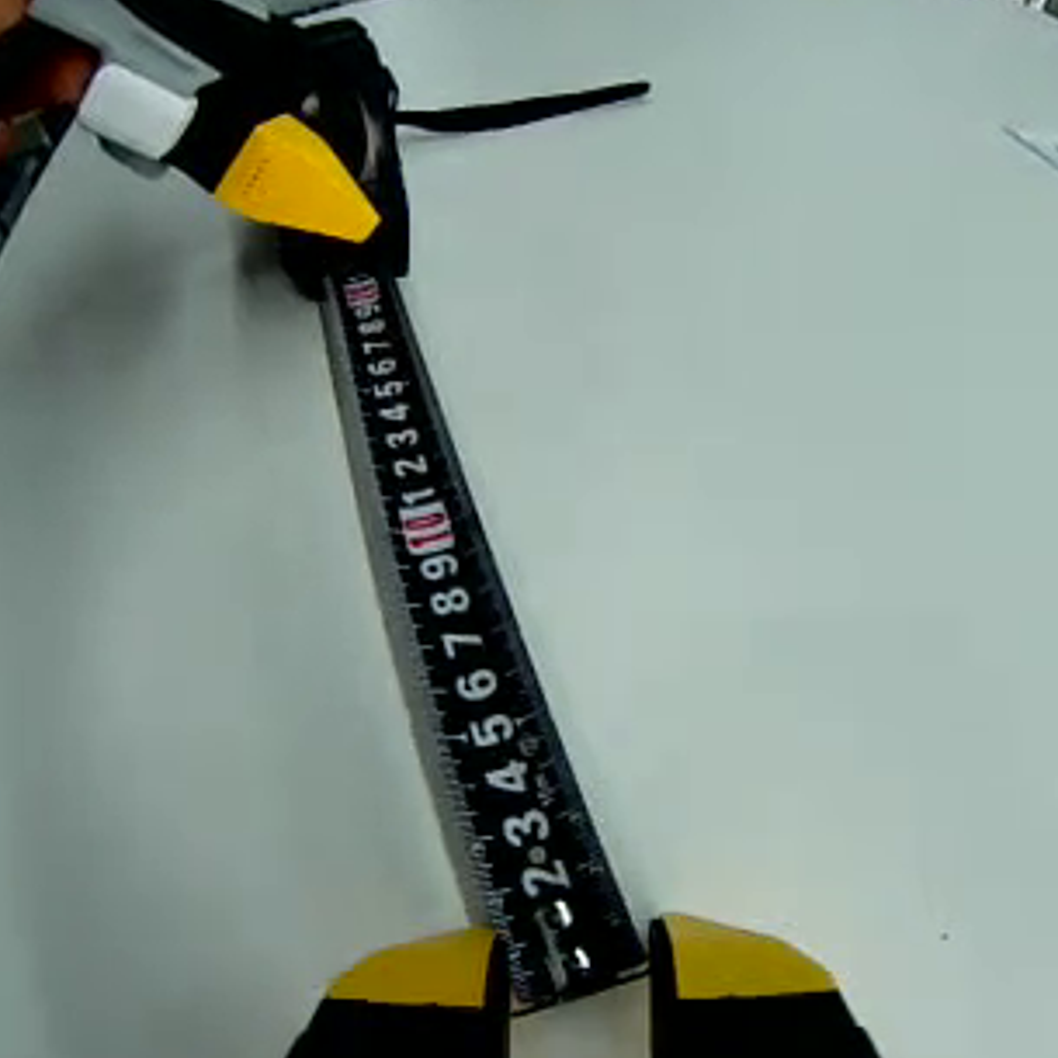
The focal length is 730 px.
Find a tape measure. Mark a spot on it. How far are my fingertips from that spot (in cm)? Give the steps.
Where the fingertips would meet: pixel (608, 918), depth ≈ 12.5 cm
Tape measure: pixel (518, 823), depth ≈ 12.1 cm
Ahead = object depth − fingertip depth = 12.1 − 12.5 = -0.4 cm
Right of the fingertips ≈ -1.6 cm
Down from the fingertips ≈ -2.1 cm
Distance = √(ahead² + right² + down²) = √((-0.4)² + (-1.6)² + (-2.1)²) = 2.7 cm
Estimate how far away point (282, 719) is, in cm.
14.7
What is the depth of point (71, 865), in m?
0.127
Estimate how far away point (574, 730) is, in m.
0.147
